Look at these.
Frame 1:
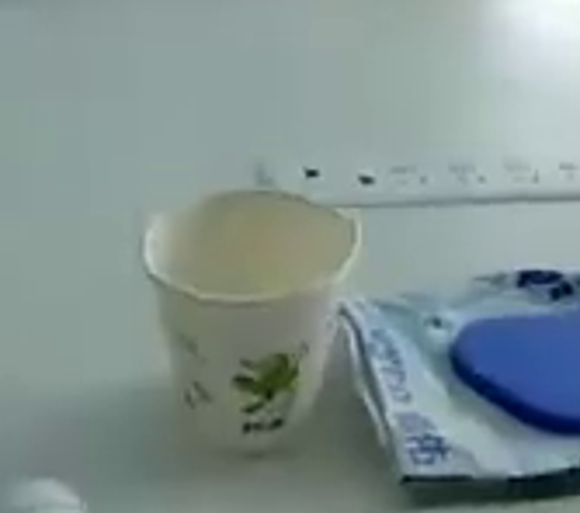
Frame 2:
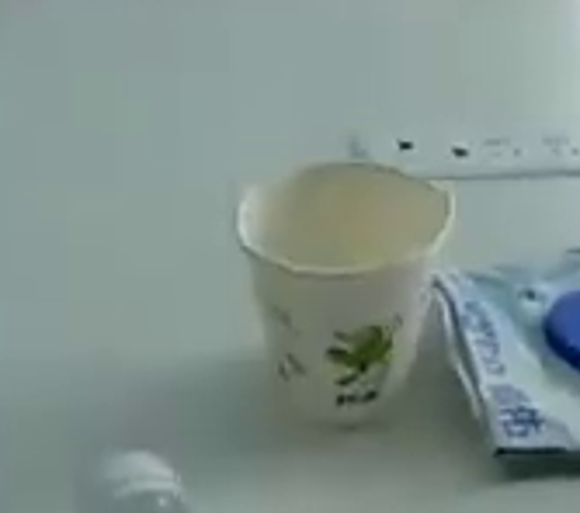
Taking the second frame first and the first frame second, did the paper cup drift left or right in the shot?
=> left
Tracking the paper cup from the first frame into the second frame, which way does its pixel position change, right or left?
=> right
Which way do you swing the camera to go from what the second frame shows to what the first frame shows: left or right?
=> right
